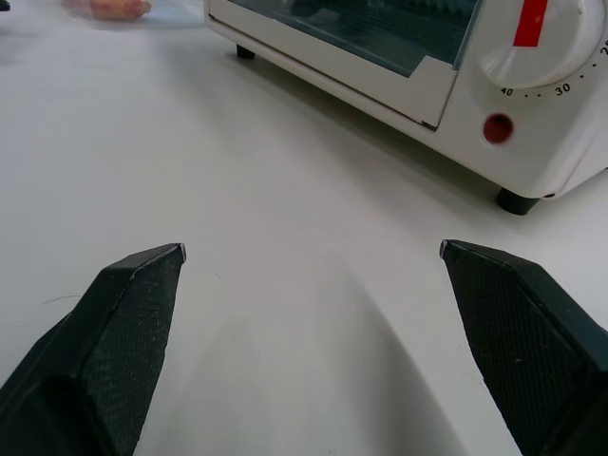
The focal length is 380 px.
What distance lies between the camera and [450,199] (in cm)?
20.4

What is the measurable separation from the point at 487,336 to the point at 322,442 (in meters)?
0.051

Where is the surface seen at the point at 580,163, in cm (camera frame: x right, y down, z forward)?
(13.0, -2.8, 17.2)

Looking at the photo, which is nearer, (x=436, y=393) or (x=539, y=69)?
(x=436, y=393)

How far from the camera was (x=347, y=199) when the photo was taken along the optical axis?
19.1 cm

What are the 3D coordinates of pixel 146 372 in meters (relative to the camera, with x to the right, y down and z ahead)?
(-0.031, 0.030, 0.076)

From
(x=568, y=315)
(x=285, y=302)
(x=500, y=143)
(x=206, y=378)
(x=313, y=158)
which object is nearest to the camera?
(x=568, y=315)

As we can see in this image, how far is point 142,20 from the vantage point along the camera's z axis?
1.461 feet

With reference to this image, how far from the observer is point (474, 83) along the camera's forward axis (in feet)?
0.555

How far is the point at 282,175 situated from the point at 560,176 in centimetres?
13.1

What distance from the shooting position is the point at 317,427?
0.330 ft

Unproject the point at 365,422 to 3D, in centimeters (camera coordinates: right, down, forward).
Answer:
(1.8, 5.4, 10.2)

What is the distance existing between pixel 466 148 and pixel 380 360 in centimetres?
11.7

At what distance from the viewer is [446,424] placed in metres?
0.103

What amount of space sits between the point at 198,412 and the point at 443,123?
0.549 feet

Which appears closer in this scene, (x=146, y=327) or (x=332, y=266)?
(x=146, y=327)

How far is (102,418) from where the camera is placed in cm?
6.0

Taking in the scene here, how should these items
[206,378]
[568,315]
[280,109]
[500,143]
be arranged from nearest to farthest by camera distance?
[568,315] < [206,378] < [500,143] < [280,109]

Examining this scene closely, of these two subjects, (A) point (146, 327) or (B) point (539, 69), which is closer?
(A) point (146, 327)

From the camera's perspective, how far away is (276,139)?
0.780 feet

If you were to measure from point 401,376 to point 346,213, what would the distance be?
0.086m

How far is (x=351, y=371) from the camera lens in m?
0.115

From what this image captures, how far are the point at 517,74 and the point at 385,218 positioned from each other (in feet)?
0.261
